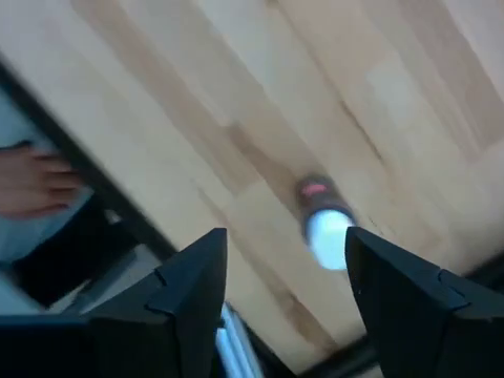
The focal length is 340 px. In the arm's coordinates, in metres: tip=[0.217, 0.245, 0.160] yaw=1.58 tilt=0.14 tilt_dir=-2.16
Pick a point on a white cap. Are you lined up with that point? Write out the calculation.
White cap: pixel (330, 222)
Spot straight below the gripper: (300, 152)
Gap right in the picture: about 0.018 m
Gap up in the picture: about -0.020 m
Picture right, in the arm's axes = (cos(yaw), sin(yaw)) = (cos(1.58), sin(1.58)) = (-0.009, 1.000)
Picture up, in the arm's axes = (-sin(yaw), cos(yaw)) = (-1.000, -0.009)
Move = gap right * picture right + gap up * picture up = 0.018 * (-0.009, 1.000) + (-0.020) * (-1.000, -0.009) = (0.020, 0.018) m
Target = tip + move = (0.217, 0.245) + (0.020, 0.018) = (0.237, 0.263) m
Distance to move = sqrt(0.020^2 + 0.018^2) = 0.027 m
Lined up (within 0.02 m)? 0.027 >= 0.02, so no
